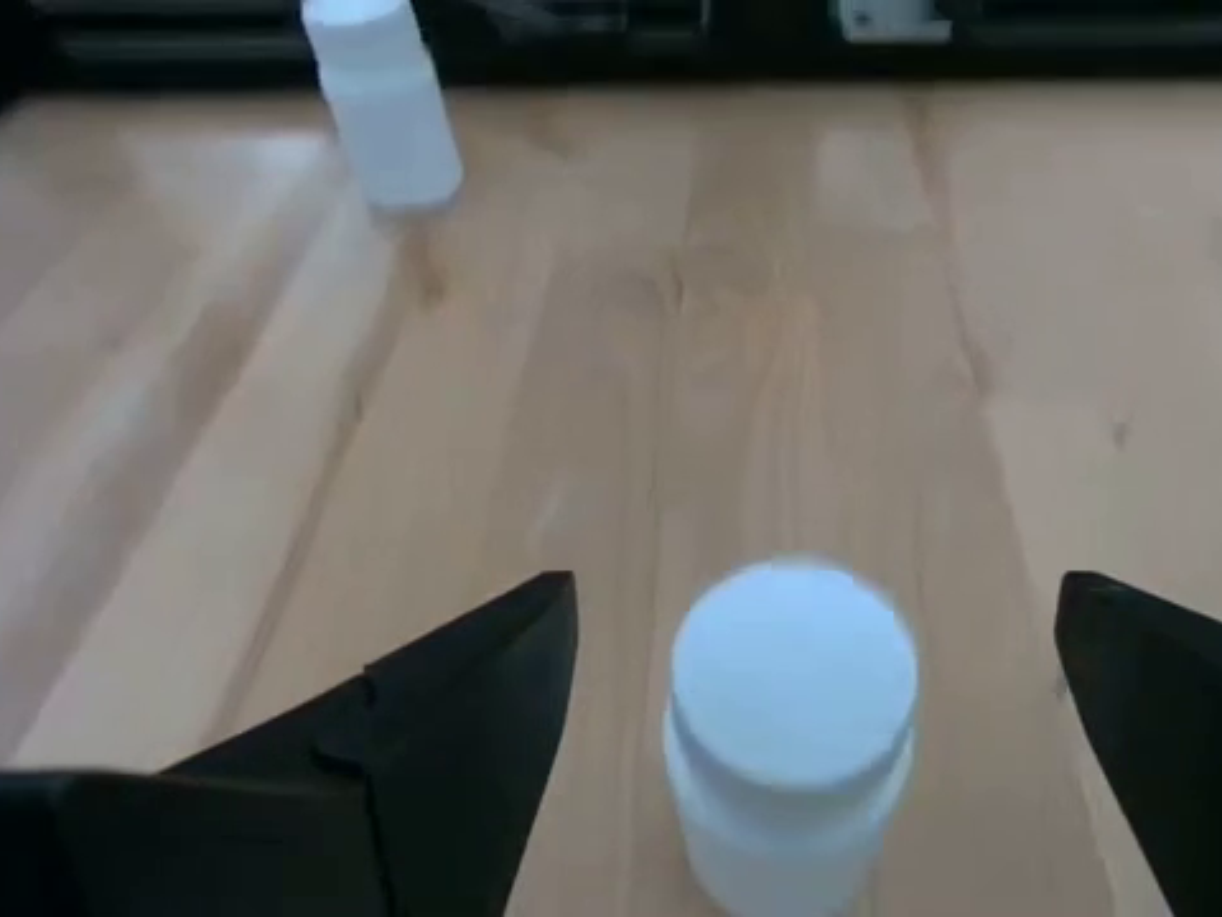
For the white cap located at column 795, row 653, the width is 0.034 m.
From the camera's viewpoint, the farther of the bottle located at column 378, row 75 and the white cap located at column 795, row 653 is the bottle.
